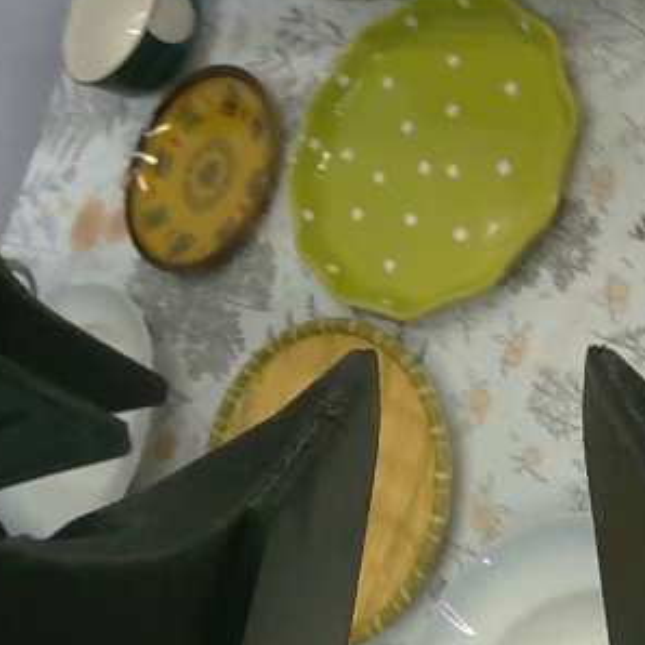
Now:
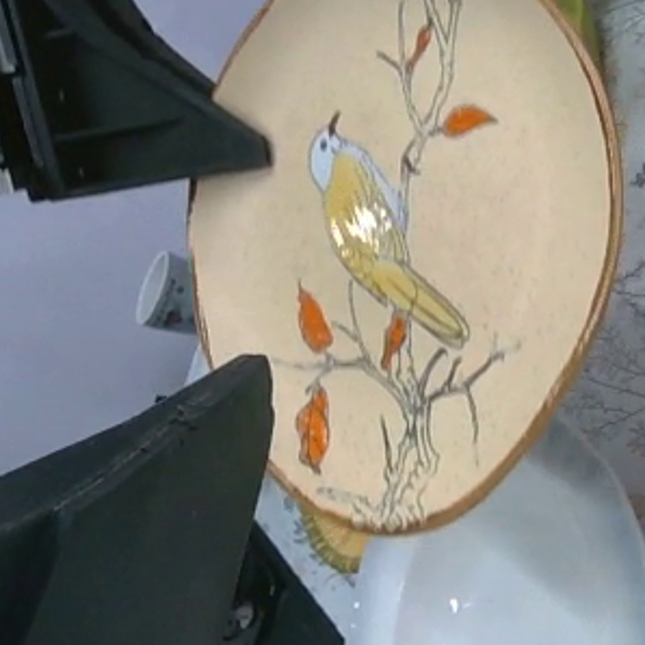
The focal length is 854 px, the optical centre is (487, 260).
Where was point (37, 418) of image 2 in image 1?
out of view
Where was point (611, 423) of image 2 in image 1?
hidden
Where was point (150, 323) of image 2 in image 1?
out of view
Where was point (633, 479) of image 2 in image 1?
out of view
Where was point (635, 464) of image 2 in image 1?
out of view
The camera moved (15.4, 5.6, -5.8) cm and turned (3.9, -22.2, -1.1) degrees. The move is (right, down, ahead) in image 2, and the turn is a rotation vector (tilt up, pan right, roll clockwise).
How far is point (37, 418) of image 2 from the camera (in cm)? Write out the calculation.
Match in image 1: out of view, so can't triangulate
Depth ~ 86.0 cm
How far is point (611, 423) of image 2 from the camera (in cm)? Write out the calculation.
Match in image 1: hidden, so can't triangulate
Depth ~ 38.5 cm
